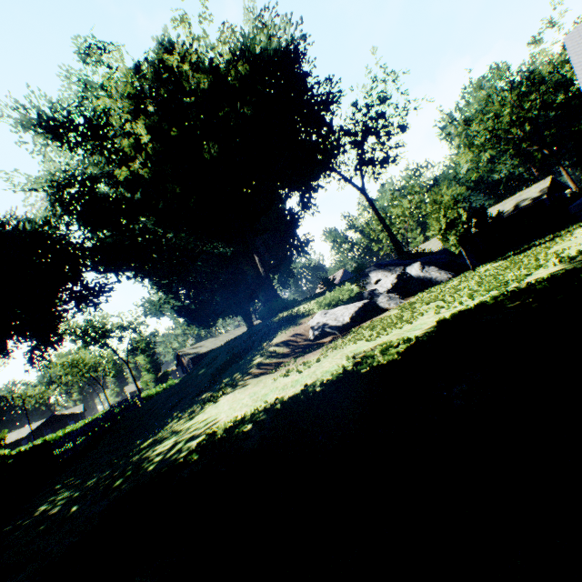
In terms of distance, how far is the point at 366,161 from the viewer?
96.9ft

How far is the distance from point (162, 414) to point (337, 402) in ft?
50.6

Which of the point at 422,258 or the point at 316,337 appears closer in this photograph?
the point at 316,337

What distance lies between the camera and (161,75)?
1031 inches

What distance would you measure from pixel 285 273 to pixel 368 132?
90.2 feet

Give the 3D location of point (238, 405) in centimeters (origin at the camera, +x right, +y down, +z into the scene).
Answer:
(-134, 292, 745)

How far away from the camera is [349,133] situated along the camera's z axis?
1198 inches

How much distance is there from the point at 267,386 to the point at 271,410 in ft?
8.09

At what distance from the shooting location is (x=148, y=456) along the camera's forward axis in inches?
299

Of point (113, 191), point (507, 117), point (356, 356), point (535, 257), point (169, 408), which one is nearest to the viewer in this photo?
point (356, 356)

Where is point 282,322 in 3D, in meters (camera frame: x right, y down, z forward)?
(-0.55, 1.99, 18.44)

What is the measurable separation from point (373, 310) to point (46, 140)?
112ft

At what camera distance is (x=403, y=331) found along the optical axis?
6.79 meters

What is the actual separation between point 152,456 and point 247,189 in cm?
2504

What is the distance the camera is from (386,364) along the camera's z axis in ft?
15.3

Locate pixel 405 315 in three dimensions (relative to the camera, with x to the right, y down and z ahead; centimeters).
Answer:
(364, 77, 928)

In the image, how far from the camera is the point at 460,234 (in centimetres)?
1505

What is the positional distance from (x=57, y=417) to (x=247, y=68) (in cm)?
9274

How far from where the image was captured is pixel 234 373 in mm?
12867

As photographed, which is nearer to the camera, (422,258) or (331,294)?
(331,294)

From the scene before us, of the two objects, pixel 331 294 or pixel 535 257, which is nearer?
pixel 535 257

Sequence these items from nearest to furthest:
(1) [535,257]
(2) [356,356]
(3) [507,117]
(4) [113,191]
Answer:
(2) [356,356], (1) [535,257], (4) [113,191], (3) [507,117]

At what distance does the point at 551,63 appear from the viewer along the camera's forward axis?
1444 inches
